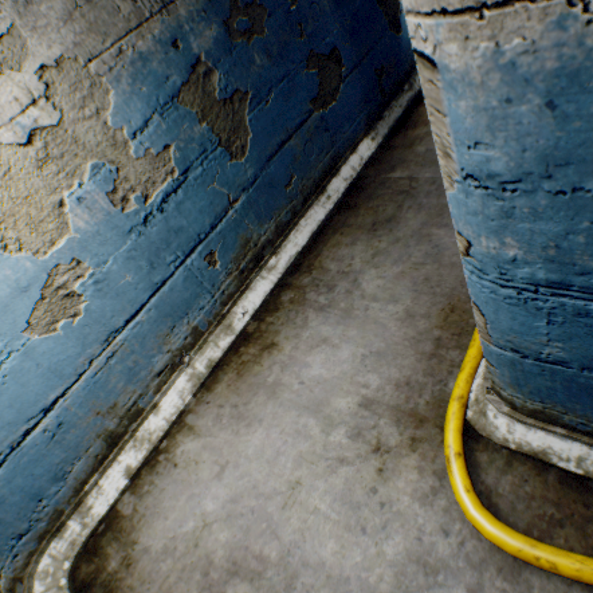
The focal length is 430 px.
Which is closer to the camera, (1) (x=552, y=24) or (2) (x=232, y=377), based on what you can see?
(1) (x=552, y=24)

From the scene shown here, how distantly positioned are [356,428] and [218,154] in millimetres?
1762

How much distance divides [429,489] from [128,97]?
2.30 meters

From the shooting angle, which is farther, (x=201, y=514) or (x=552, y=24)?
(x=201, y=514)

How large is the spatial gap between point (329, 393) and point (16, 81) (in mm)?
1949

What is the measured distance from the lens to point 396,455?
6.19 ft

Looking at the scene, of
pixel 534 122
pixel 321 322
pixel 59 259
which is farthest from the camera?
pixel 321 322

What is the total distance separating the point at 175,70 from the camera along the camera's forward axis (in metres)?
2.37

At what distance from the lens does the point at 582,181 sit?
2.52 feet

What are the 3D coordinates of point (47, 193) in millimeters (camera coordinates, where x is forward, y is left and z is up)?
(2033, 1096, 450)

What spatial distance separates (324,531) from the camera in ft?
5.95

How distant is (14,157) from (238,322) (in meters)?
1.45

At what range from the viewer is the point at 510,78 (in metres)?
0.71

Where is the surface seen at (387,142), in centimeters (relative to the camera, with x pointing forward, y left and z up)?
(369, -79, 130)

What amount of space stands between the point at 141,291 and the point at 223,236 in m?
0.62

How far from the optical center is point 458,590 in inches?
57.4

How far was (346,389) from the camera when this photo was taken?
7.34 ft

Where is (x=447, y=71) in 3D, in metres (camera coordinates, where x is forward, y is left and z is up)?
(0.78, -0.28, 0.41)

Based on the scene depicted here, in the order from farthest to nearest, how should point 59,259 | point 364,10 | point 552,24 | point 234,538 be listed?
point 364,10, point 59,259, point 234,538, point 552,24

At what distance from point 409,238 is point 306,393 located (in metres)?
1.23

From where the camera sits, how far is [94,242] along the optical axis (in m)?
2.21

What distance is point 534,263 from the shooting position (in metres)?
0.98

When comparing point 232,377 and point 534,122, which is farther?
point 232,377
